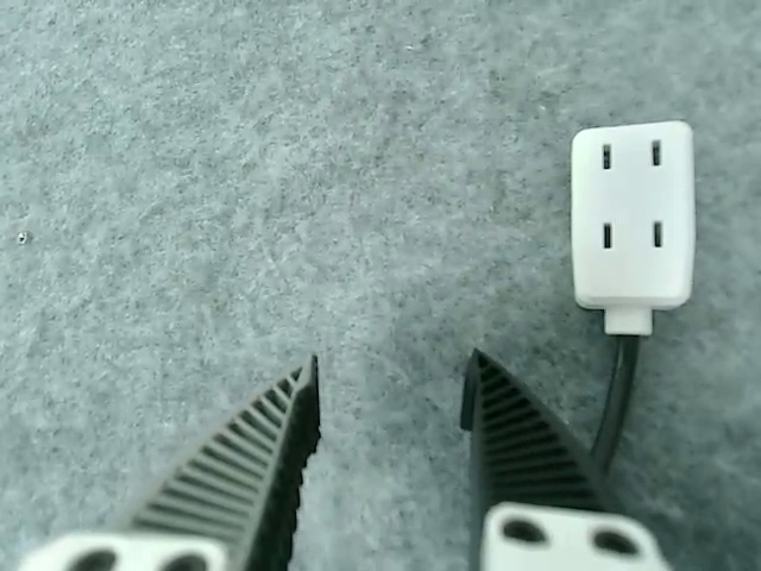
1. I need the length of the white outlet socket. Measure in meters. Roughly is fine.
~0.06 meters
